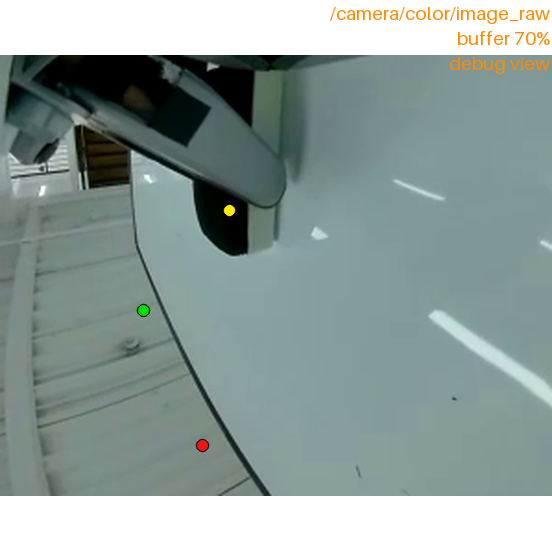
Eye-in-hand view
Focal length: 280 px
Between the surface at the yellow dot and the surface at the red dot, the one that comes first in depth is the surface at the yellow dot.
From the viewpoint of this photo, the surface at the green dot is 2.22 meters away.
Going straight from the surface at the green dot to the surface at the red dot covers 1.20 meters.
